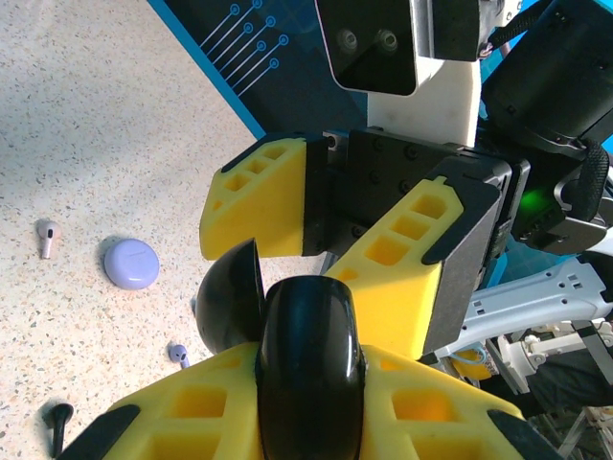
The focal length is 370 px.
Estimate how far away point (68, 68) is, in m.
0.410
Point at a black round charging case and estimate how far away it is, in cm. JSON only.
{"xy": [310, 364], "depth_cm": 6.7}
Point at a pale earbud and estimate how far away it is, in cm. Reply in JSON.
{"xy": [45, 236], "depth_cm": 29.8}
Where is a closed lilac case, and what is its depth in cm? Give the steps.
Pixel: (130, 263)
Opposite edges: (131, 239), (131, 289)
Size in pixels = 289 - 239 = 50 px
Physical size ~ 4.7 cm
Distance from the camera = focal length * physical size / size in pixels = 370 * 4.7 / 50 = 34.8 cm
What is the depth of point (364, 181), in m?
0.174
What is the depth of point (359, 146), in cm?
16.9
